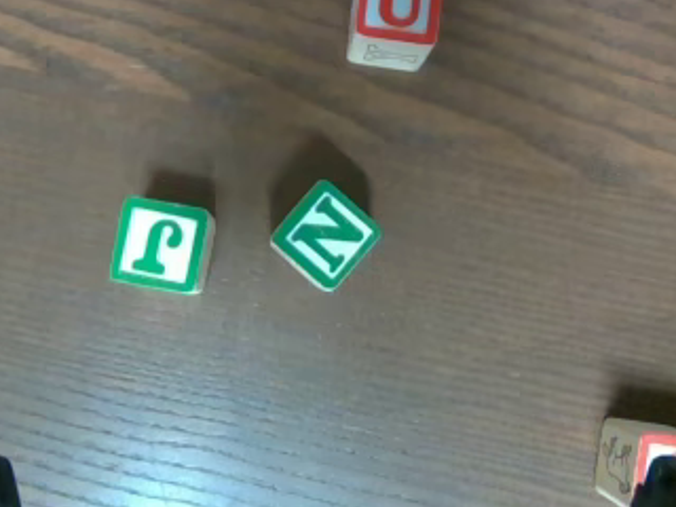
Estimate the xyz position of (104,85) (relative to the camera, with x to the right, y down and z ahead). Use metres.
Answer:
(-0.092, -0.066, 0.268)

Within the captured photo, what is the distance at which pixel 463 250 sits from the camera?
0.909ft

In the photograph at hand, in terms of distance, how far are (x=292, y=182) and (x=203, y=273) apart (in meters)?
0.05

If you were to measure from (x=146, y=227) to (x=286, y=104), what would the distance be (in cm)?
7.7

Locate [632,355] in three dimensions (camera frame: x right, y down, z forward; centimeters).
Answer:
(12.0, 4.2, 28.1)

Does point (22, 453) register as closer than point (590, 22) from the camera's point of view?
Yes

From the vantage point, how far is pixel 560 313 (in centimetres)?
27.9

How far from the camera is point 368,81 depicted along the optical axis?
0.28m

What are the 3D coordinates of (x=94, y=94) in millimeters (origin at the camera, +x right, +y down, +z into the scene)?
(-96, -63, 267)

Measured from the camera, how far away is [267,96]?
0.27 m

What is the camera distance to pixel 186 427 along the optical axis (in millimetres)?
264

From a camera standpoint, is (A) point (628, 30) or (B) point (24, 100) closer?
(B) point (24, 100)

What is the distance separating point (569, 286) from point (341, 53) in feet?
0.43

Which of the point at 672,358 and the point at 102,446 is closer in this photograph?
the point at 102,446

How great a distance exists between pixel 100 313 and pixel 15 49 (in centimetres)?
10.9

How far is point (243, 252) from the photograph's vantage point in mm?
269

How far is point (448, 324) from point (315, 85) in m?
0.11

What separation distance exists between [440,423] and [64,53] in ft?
0.68

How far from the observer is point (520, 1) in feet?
0.93

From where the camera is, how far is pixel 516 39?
284 mm

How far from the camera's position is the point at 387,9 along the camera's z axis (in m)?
0.25
